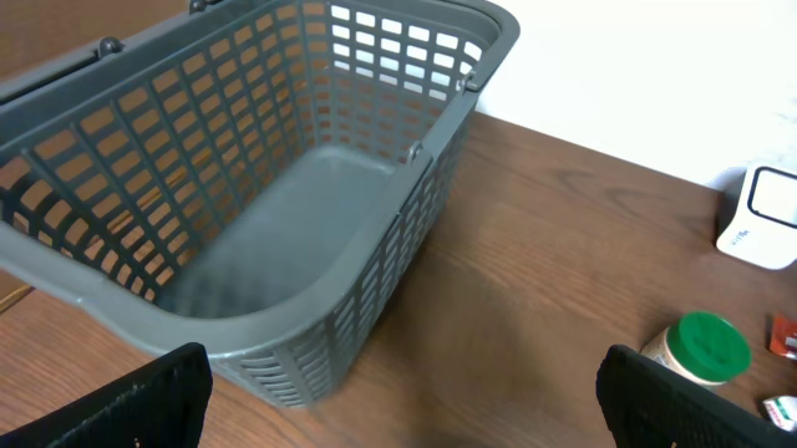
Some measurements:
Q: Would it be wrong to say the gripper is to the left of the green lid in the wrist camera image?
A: no
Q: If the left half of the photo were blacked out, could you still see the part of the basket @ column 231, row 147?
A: no
